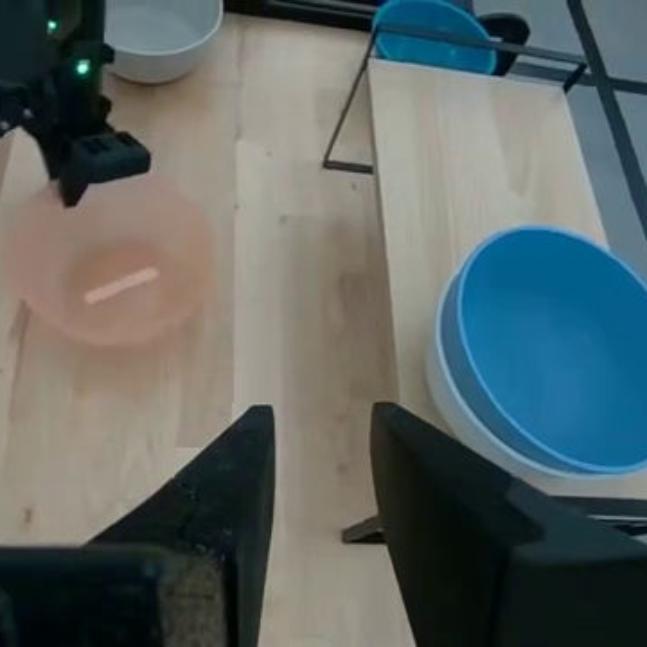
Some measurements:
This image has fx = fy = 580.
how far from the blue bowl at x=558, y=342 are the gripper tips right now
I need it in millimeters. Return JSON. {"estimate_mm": 335}
